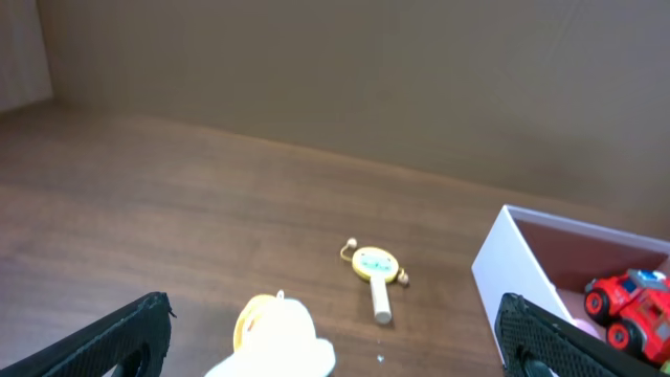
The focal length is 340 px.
Measured from the camera, pixel (349, 163) is 59.7cm away.
Measured from the camera, pixel (95, 141) is 50.2cm away.
Measured from the camera, pixel (187, 238) is 36.2cm away.
Measured from the camera, pixel (273, 93) is 58.1cm away.
Measured from the camera, pixel (382, 242) is 42.1cm away.
